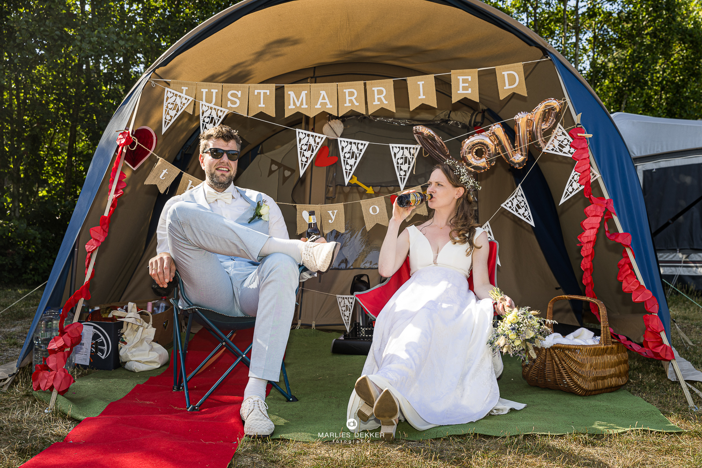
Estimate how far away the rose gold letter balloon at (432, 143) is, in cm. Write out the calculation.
Edge pixels: (413, 126), (448, 158)
Real span ≈ 31.0 cm
Span in the image = √((448 − 413)² + (158 − 126)²) = 47 px
Focal length ≈ 470 px
Distance from the camera = focal length × real span ÷ span in the image = 470 × 31.0 ÷ 47 = 310.0 cm
